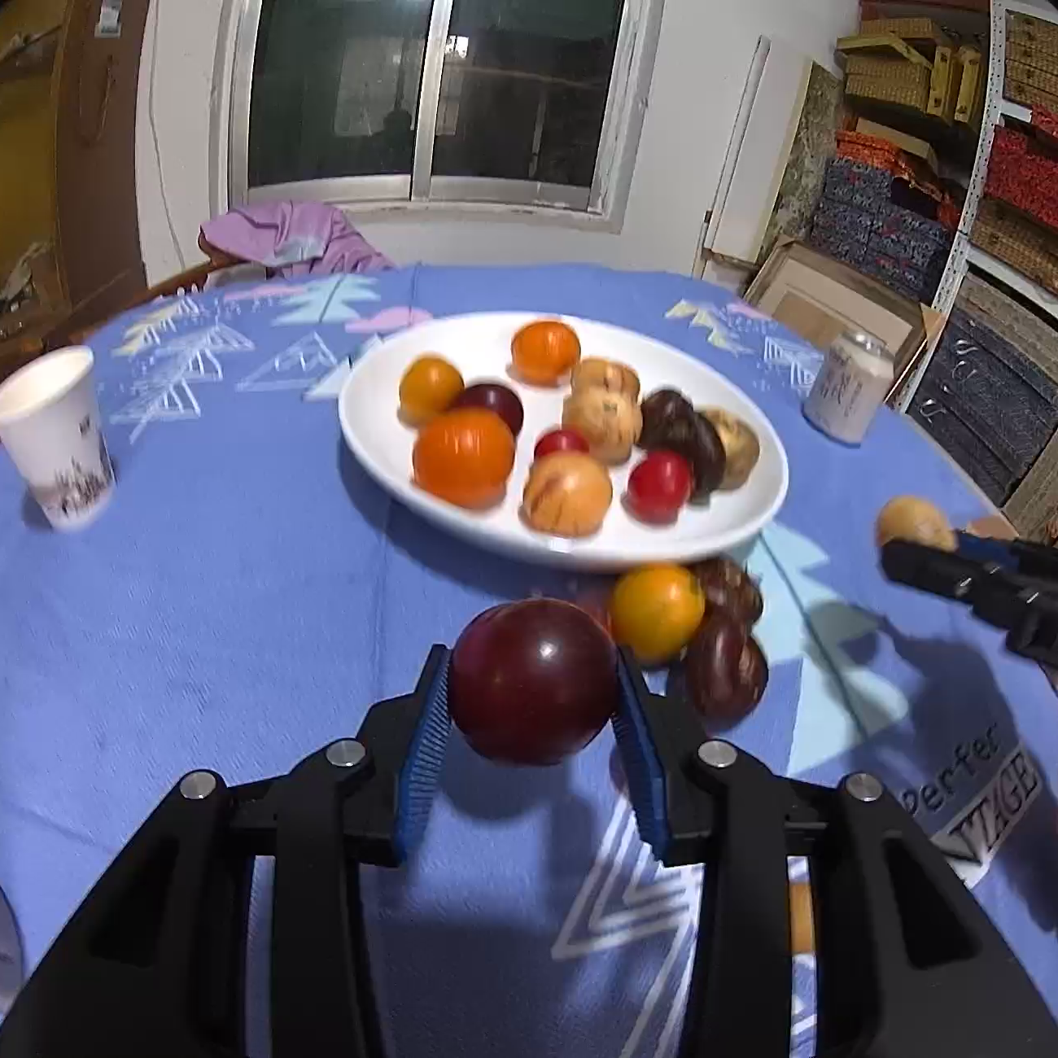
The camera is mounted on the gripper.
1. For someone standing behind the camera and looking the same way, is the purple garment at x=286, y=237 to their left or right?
left
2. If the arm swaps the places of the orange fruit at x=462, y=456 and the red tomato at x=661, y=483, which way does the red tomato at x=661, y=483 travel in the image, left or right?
left
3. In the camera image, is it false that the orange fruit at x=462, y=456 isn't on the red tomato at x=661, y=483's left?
yes
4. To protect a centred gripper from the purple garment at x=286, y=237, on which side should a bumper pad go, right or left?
left
